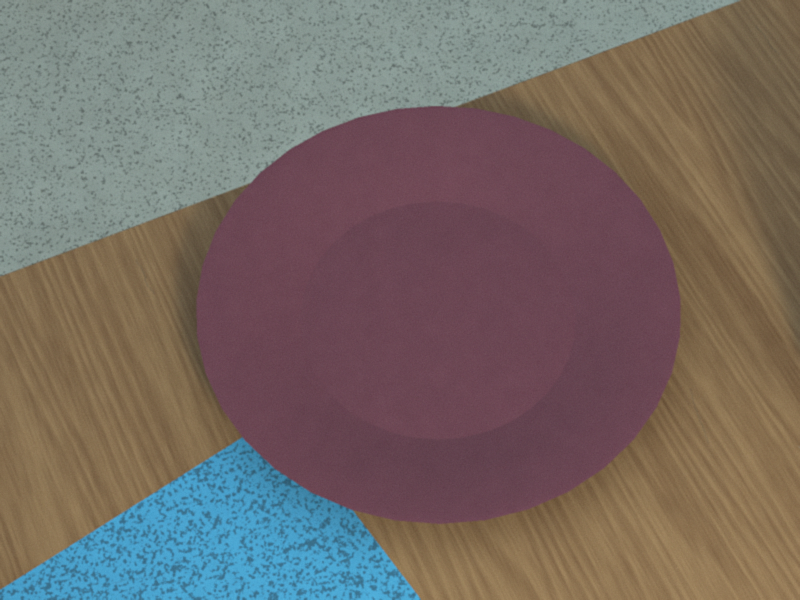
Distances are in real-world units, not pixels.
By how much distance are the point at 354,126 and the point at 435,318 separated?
0.127 m

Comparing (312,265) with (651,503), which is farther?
(312,265)

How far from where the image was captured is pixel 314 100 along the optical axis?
2.213m

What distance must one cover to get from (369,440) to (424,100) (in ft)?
4.397

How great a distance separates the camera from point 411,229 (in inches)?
38.64

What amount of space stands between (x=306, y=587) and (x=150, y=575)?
0.079 metres

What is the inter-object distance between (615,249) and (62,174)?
4.324 feet

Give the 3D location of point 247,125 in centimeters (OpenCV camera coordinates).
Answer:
(-19.1, -21.8, 219.5)

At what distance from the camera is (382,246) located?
38.42 inches

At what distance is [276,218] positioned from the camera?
97.5cm

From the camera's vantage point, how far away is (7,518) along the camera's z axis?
899 mm

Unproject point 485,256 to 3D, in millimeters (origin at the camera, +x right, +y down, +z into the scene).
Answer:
(47, -24, 972)

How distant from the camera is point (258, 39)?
7.430 ft

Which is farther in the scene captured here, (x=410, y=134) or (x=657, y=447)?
(x=410, y=134)

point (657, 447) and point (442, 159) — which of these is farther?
point (442, 159)

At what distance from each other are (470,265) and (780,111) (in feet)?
0.696

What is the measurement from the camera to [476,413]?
92.2 centimetres

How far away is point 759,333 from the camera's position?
3.113 ft

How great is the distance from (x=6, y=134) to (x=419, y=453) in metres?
1.409

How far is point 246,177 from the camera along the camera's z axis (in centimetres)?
215.4

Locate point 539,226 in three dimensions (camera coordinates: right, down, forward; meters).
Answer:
(0.078, -0.041, 0.979)
